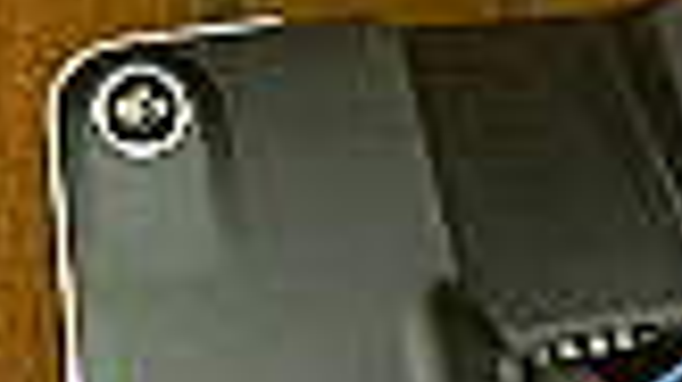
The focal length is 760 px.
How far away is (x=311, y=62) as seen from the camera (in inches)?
19.21

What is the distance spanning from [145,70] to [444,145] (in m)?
0.205

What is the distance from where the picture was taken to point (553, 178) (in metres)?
0.524

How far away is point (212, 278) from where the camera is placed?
0.435 metres

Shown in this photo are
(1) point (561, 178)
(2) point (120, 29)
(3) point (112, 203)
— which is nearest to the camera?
(3) point (112, 203)

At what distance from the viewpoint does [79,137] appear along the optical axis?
0.439 meters

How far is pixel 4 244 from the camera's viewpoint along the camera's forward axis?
676mm

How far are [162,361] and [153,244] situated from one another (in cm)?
6.7

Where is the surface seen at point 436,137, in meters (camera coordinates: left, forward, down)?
(-0.065, 0.522, -0.037)

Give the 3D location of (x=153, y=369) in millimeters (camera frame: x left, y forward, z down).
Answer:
(105, 415, 100)

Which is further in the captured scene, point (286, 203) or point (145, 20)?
point (145, 20)

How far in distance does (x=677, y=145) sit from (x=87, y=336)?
0.409 meters

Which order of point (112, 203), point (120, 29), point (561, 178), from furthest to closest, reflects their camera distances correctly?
point (120, 29)
point (561, 178)
point (112, 203)

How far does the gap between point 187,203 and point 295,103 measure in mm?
94

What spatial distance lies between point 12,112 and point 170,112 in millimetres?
328

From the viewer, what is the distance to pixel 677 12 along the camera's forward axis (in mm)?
551

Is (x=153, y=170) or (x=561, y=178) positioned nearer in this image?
(x=153, y=170)

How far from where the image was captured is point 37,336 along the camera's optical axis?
0.666 meters

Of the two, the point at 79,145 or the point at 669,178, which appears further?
the point at 669,178

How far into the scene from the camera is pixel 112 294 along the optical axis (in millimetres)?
423

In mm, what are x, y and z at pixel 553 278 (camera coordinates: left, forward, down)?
(-139, 500, 58)

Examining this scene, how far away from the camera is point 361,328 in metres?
0.438

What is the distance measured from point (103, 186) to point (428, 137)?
21.8 cm
